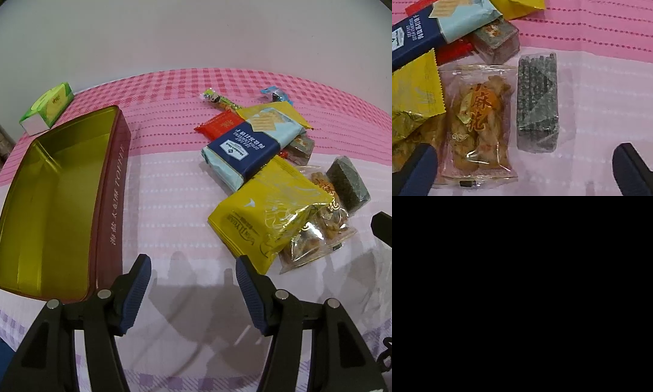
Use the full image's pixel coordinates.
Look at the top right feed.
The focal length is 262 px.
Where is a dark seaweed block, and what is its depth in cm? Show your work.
Location: (538, 102)
Opposite edges: (516, 104), (558, 102)
Size in pixels = √((558 - 516)² + (104 - 102)²) = 42 px
Physical size ≈ 2.6 cm
Distance = focal length · physical size / size in pixels = 262 · 2.6 / 42 = 16.2 cm
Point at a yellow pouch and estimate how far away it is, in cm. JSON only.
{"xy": [398, 110], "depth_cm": 16.5}
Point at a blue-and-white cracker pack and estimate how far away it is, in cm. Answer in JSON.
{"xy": [437, 30], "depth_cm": 21.3}
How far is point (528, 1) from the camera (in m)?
0.24
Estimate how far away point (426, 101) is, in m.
0.17
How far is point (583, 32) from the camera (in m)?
0.24
